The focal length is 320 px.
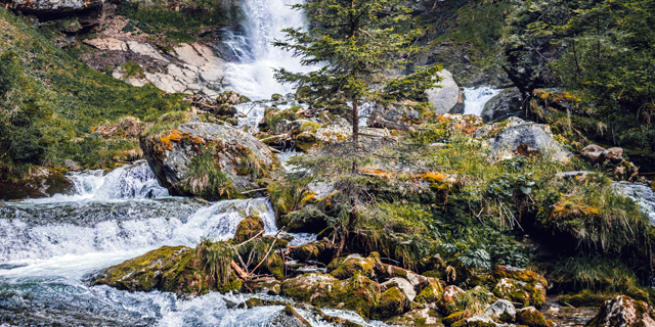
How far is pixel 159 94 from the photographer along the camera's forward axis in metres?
23.2

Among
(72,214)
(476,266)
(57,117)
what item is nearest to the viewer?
(476,266)

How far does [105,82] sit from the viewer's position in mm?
22391

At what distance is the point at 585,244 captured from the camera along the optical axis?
5930mm

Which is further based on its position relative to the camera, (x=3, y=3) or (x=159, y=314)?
(x=3, y=3)

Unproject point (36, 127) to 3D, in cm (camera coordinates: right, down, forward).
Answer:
(-900, -112, 1000)

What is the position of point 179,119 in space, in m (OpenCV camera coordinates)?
(-5.50, -1.66, 12.02)

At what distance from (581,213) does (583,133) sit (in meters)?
8.46

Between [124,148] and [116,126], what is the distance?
3363 mm

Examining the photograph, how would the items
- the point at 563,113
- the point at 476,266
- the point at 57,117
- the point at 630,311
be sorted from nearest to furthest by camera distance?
the point at 630,311, the point at 476,266, the point at 563,113, the point at 57,117

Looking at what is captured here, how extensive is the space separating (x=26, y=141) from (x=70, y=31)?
69.1 feet

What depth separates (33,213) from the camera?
721cm

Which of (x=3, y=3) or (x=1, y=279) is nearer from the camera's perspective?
(x=1, y=279)

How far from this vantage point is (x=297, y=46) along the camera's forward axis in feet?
18.0

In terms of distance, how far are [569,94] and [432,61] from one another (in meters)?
14.4

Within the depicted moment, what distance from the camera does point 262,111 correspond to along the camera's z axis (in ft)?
66.5

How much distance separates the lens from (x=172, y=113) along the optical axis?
12.2m

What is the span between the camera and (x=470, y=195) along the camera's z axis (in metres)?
7.06

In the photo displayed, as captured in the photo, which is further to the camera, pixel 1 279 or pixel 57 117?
pixel 57 117

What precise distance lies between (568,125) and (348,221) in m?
11.0

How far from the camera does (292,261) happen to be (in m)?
6.29

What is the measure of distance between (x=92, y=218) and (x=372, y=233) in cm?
629

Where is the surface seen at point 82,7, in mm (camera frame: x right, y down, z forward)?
(-19186, -12216, 25312)
